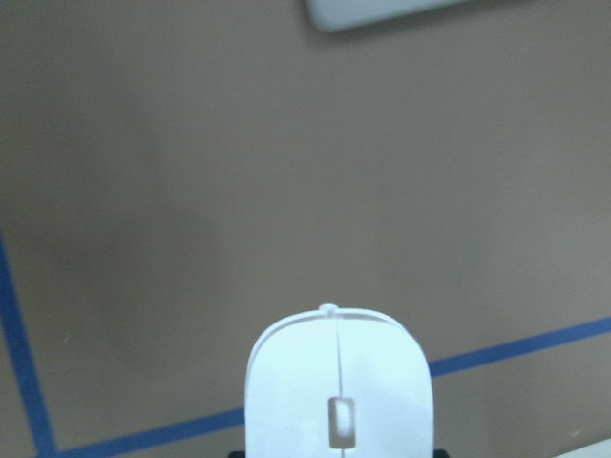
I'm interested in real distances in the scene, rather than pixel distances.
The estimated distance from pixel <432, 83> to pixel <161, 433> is 23.7 centimetres.
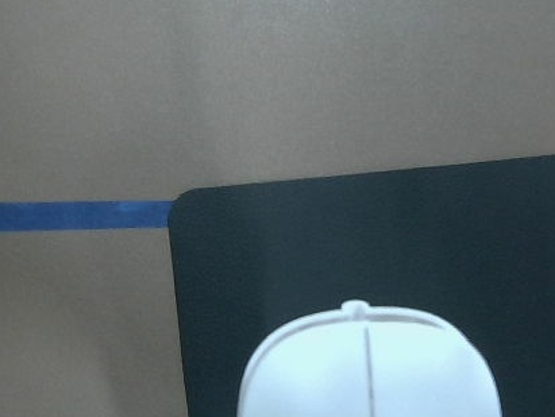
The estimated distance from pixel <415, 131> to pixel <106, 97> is 12.4 centimetres.
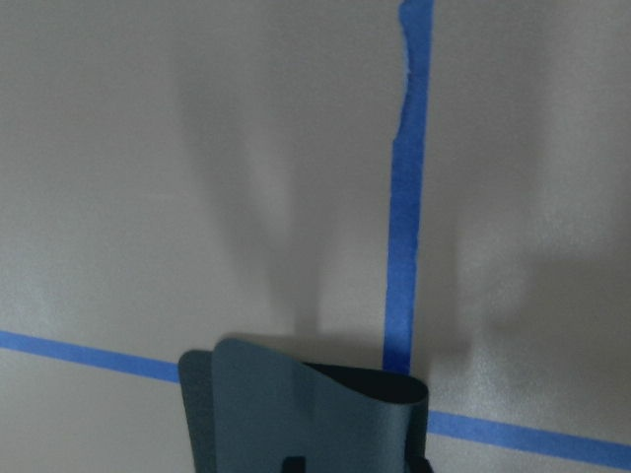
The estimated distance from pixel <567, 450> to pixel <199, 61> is 19.1 centimetres.
